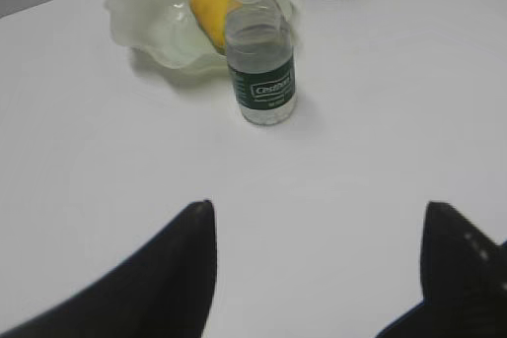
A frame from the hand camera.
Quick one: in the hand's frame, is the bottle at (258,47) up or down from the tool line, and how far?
2.8 cm down.
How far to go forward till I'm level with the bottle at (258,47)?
31.4 cm.
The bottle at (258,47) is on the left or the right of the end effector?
Left.
